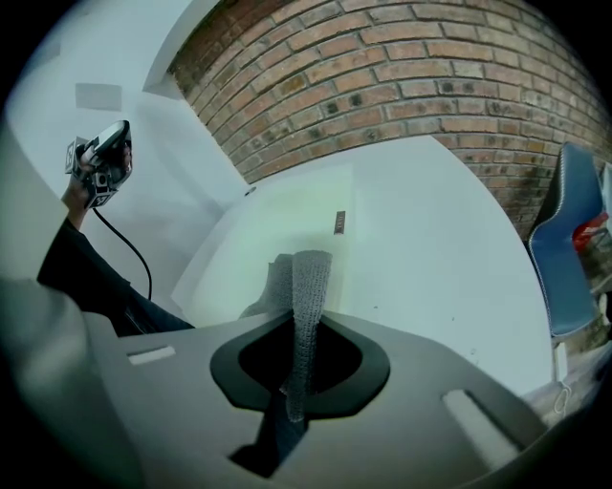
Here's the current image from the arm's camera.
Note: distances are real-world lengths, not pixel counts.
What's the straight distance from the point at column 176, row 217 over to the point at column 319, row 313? 612 millimetres
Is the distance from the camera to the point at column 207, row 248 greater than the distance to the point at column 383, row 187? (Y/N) Y
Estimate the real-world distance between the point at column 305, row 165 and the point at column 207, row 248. roughly 468 millimetres
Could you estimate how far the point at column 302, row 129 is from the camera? 438 millimetres or so.
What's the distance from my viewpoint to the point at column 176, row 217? It's roughly 425 millimetres from the lens.
